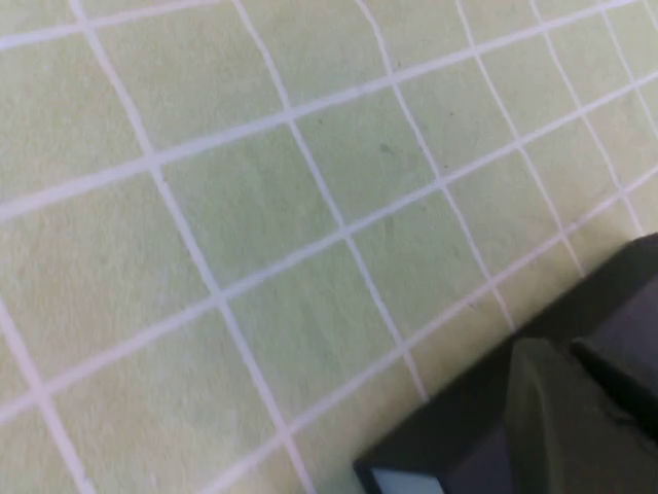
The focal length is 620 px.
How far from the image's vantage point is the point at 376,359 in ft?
0.701

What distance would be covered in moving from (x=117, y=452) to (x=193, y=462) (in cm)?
2.1

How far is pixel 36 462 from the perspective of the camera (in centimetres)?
15.4

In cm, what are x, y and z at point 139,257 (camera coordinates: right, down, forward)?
(-5.4, 0.1, 18.3)

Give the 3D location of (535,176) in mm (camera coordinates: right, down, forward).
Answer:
(91, -34, 270)

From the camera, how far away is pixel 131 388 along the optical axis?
0.171 metres

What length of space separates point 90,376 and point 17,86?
8.2cm

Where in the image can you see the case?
(452, 447)

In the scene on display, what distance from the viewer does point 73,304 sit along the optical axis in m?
0.169

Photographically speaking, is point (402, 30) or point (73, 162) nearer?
point (73, 162)

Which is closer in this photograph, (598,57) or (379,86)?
(379,86)

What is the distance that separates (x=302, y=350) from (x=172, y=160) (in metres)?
0.073

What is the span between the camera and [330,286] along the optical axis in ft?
0.694

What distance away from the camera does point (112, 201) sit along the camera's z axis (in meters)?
0.181

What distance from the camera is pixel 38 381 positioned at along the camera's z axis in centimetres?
16.0

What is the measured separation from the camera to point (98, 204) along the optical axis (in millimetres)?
178

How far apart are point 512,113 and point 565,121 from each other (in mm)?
36
